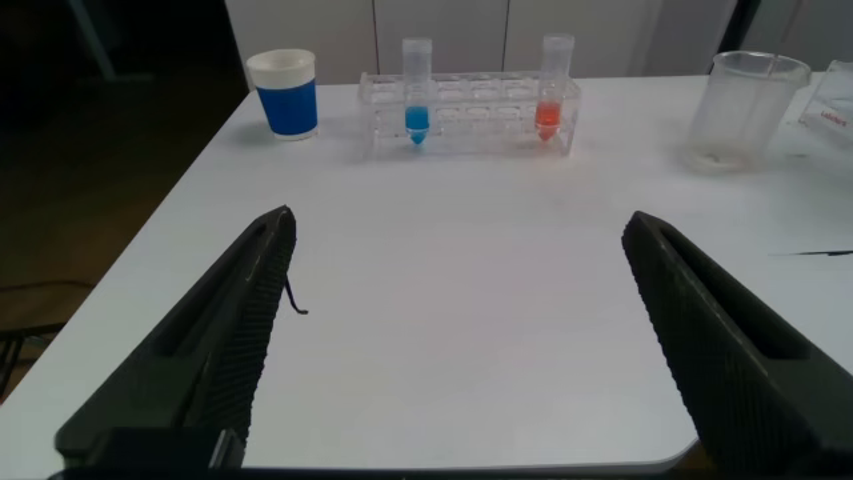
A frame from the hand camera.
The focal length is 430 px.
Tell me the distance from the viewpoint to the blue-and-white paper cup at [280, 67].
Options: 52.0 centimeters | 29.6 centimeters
52.0 centimeters
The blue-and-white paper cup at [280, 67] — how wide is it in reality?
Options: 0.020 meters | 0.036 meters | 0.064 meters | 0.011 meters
0.064 meters
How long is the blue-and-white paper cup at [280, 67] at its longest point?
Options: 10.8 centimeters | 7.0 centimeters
10.8 centimeters
